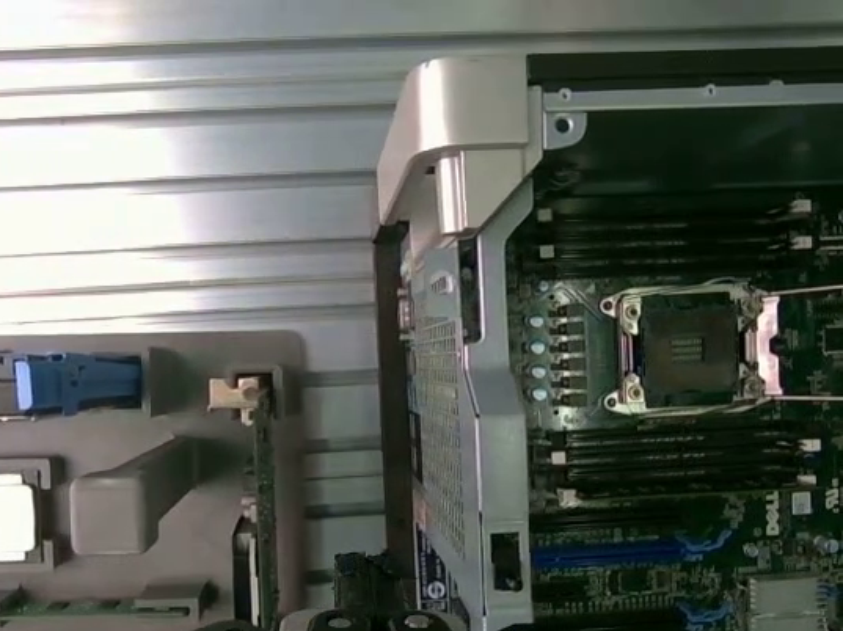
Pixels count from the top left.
the processor chip at [688, 338] physical width - 58 mm
